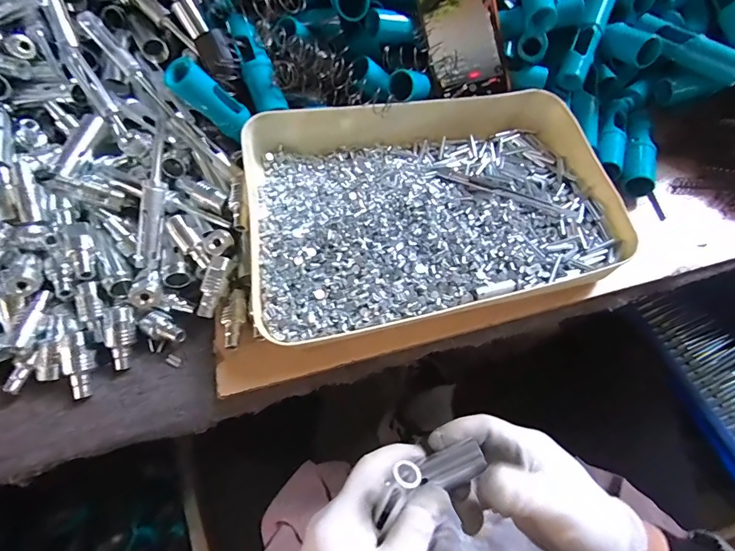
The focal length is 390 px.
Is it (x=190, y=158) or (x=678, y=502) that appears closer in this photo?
(x=190, y=158)

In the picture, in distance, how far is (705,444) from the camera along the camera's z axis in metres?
0.532

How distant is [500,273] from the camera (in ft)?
1.058

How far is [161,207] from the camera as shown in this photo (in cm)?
35.8

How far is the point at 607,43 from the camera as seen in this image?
399 millimetres

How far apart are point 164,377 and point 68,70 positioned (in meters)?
0.312

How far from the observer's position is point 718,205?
15.52 inches

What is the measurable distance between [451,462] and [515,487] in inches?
1.69

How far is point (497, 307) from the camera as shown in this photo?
35.4 centimetres

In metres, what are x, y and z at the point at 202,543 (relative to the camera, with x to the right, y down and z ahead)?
(-0.198, 0.324, 0.507)

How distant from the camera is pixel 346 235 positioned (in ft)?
1.111

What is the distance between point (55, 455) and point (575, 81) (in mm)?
574

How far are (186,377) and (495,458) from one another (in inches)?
9.88

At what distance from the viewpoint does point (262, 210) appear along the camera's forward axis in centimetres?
36.1

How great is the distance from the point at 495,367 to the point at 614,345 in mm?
196

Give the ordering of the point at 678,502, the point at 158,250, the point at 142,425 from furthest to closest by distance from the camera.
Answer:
1. the point at 678,502
2. the point at 158,250
3. the point at 142,425

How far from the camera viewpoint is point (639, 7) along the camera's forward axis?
0.404 meters

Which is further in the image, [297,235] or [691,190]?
[691,190]

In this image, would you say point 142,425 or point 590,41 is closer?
point 142,425

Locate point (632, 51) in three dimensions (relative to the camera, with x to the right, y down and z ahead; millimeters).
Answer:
(272, -230, 375)

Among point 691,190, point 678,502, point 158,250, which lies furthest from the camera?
point 678,502

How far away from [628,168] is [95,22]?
56.4cm

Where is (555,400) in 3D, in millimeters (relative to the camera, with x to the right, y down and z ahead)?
(323, 213, 657)
